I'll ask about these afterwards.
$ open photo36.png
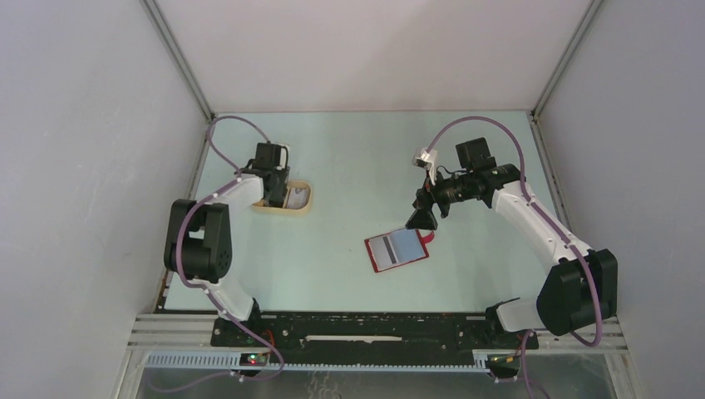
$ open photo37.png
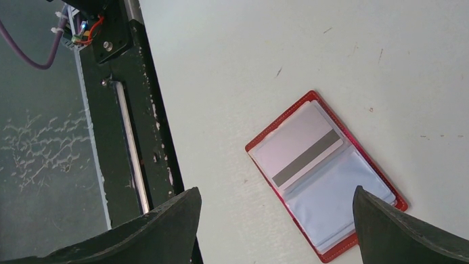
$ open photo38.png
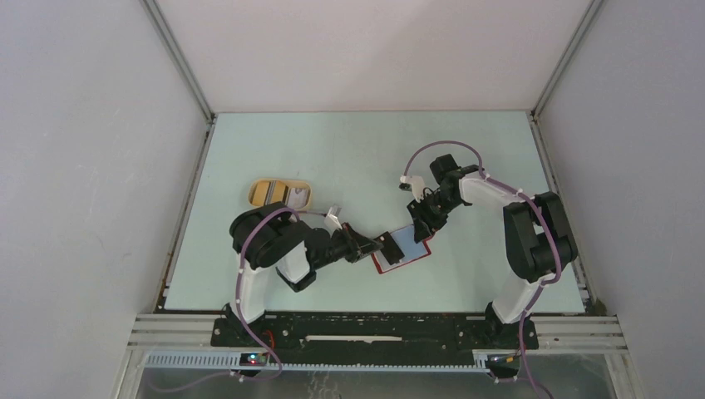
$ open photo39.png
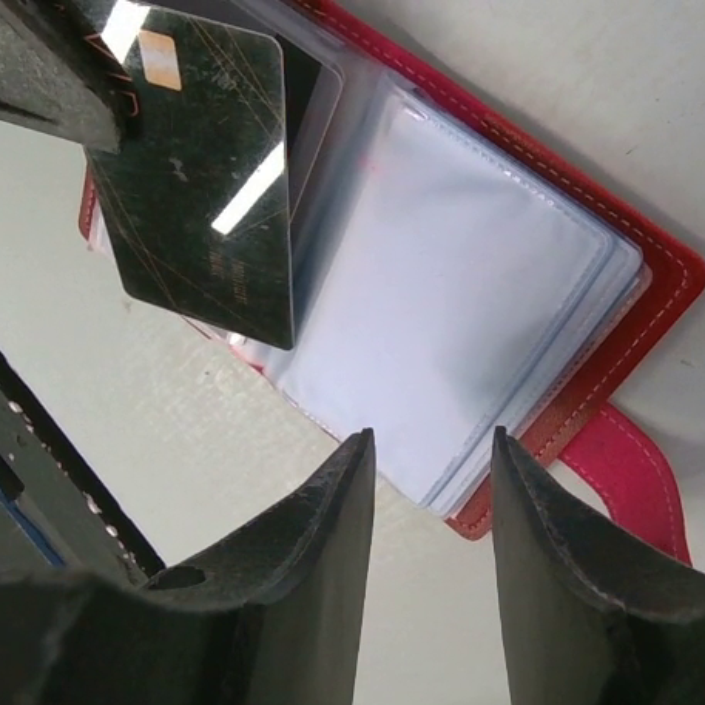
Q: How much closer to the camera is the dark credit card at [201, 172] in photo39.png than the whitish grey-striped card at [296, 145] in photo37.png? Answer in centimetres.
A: 16.9 centimetres
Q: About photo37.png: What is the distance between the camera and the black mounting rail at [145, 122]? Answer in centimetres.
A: 40.9 centimetres
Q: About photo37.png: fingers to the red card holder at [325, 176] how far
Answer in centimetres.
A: 16.1 centimetres
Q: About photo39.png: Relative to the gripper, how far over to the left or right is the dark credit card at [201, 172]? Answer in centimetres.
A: left 5.1 centimetres
